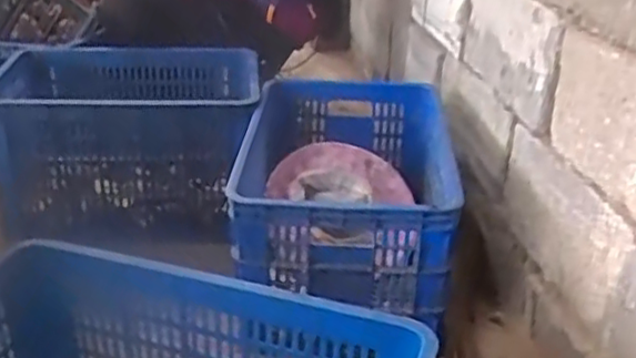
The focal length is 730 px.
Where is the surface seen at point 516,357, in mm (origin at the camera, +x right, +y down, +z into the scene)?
(321, 289, 1183)

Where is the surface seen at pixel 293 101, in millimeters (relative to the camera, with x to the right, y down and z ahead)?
(-52, -163, 1529)

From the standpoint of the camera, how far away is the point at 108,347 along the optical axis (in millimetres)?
951

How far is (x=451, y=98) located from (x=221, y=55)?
1.742ft

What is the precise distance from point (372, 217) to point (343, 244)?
74 mm

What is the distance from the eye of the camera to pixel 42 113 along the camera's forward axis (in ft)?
4.462

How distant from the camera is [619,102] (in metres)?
0.925

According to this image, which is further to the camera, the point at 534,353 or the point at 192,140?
the point at 192,140

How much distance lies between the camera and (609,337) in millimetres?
953

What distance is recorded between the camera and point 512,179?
1251mm

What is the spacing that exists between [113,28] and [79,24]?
94mm

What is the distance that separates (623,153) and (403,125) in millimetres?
640

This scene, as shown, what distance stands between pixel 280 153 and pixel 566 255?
72.6 centimetres

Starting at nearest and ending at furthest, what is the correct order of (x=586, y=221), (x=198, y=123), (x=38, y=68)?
(x=586, y=221) → (x=198, y=123) → (x=38, y=68)

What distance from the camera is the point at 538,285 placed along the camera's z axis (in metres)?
1.148

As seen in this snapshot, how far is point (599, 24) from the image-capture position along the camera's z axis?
94.7 cm

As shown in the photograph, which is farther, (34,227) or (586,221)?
(34,227)

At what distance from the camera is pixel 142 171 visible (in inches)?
56.92

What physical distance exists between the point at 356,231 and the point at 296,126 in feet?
1.809

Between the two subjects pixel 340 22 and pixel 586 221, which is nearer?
pixel 586 221

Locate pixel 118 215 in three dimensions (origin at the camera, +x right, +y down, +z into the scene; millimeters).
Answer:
(-411, 75, 1481)

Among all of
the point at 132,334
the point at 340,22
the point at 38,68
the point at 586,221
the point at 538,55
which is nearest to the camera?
the point at 132,334

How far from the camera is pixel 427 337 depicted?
76.4 cm
